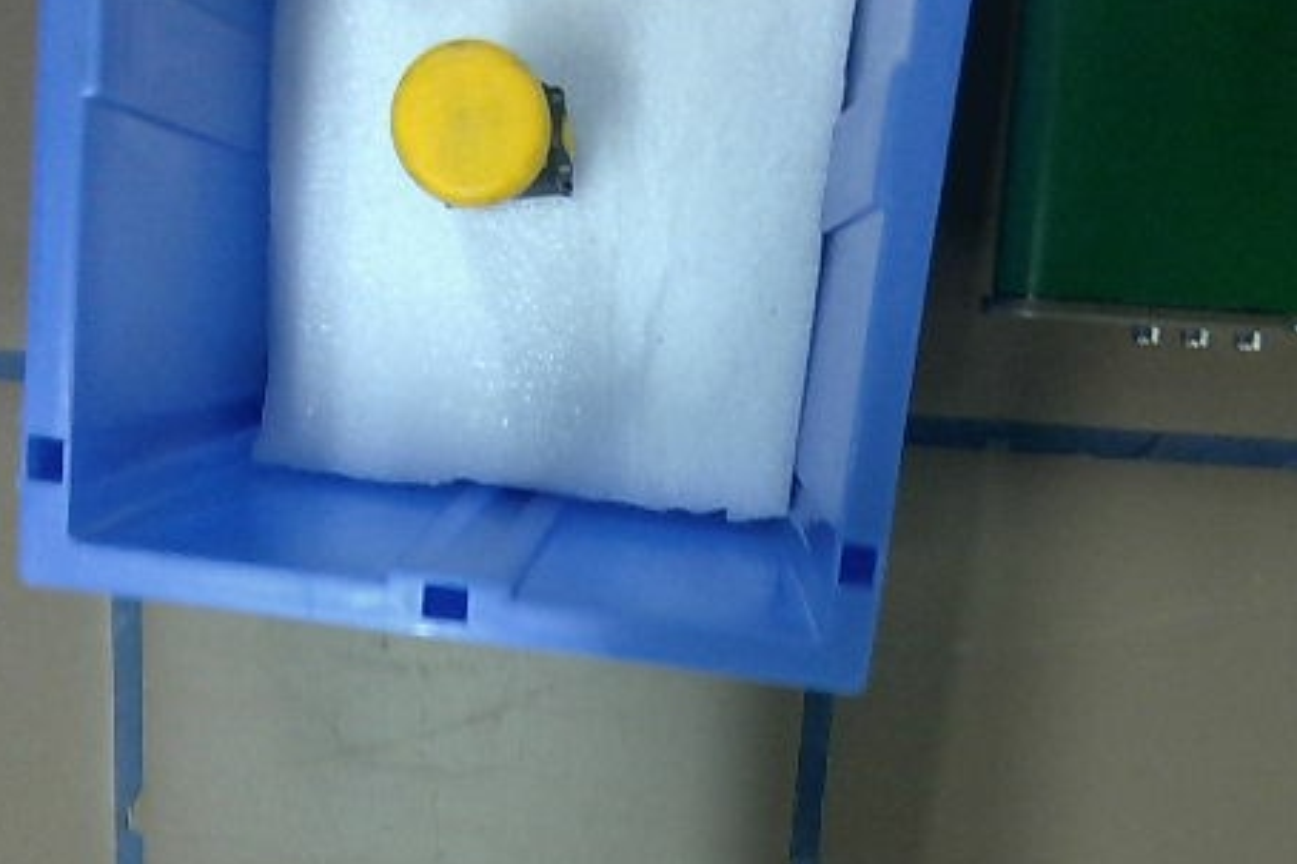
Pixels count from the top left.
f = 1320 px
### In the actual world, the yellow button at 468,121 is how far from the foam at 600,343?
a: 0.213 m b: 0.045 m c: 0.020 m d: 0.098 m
d: 0.098 m

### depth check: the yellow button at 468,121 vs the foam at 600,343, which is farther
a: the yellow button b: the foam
b: the foam

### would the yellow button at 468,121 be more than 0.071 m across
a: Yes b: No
b: No

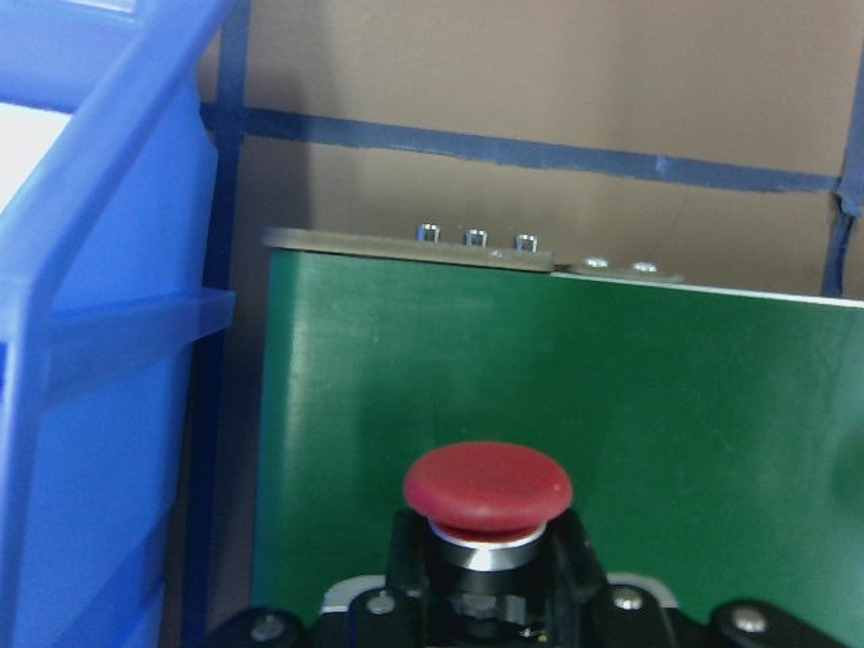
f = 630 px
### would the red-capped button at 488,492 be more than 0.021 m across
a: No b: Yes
b: Yes

